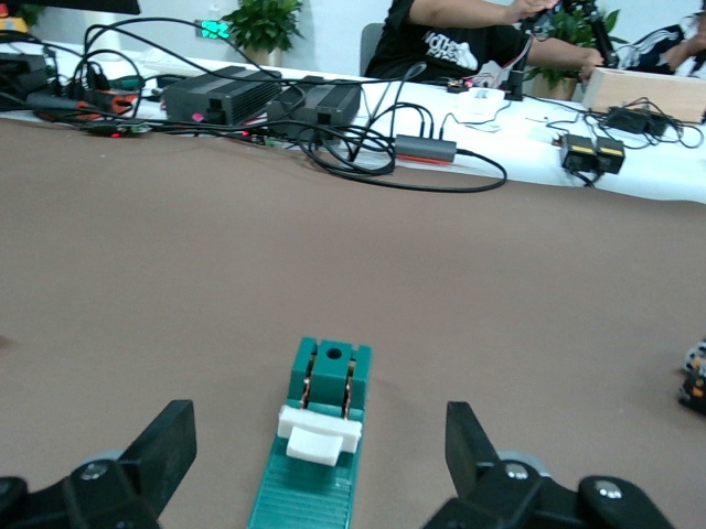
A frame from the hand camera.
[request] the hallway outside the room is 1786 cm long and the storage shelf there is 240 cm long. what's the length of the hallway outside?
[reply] the hallway outside is 1786 cm long.
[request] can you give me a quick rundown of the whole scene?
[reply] a green device with a white crosspiece sits on a brown surface between two black gripper fingers. behind it is a white work surface with tangled black cables and dark electronics boxes. someone in a black t-shirt is at the far side, with green plants in the background.
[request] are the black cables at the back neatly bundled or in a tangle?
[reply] in a tangle
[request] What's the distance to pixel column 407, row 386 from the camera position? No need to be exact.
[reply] 282 mm.
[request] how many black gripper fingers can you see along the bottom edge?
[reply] two
